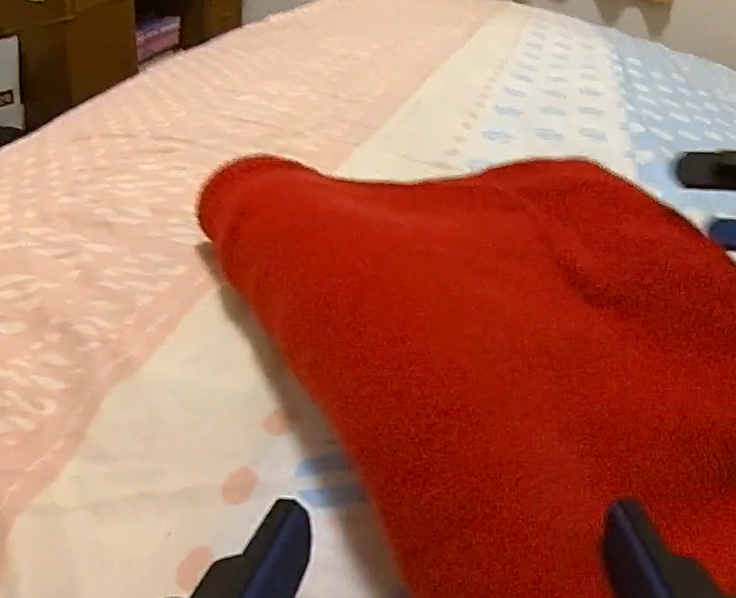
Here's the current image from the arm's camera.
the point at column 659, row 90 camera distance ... 66 cm.
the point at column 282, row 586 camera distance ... 9 cm.
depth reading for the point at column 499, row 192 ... 21 cm.
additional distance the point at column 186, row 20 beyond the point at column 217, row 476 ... 177 cm.
